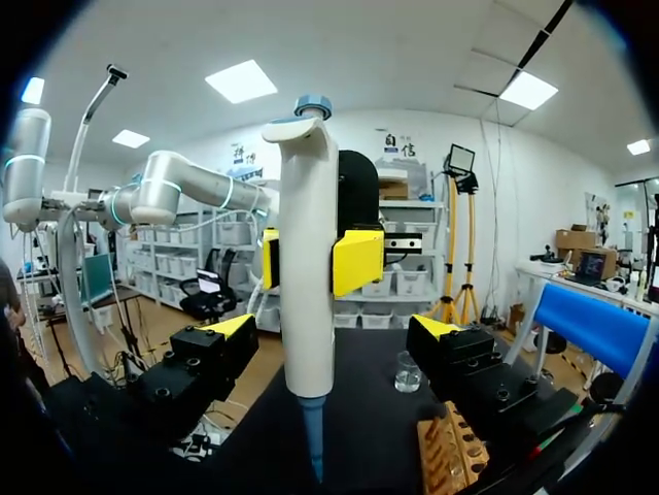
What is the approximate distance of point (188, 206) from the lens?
7.144ft

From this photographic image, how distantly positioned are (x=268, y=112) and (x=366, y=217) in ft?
9.437

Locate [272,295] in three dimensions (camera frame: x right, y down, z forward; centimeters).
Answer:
(-69.0, 61.5, 232.2)

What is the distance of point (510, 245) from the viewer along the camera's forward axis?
2.044 meters

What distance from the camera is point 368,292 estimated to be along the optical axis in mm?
1851

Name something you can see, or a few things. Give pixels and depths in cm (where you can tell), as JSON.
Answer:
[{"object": "beaker", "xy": [408, 373]}, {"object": "pipette", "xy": [306, 289], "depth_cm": 8.3}]

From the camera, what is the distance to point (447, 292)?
1.654 m

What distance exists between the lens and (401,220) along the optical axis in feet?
7.294

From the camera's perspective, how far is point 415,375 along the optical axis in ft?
1.209

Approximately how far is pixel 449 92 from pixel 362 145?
1.228 meters

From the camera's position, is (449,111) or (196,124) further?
(196,124)

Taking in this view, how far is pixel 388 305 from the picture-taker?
205.3cm

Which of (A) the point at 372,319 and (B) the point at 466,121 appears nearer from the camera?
(A) the point at 372,319

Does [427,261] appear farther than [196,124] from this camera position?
No

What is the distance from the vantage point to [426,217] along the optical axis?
2.177 meters

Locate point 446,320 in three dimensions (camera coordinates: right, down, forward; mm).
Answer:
(1012, 715, 1675)

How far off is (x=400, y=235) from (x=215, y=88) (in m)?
2.522

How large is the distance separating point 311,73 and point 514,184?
2.718 meters
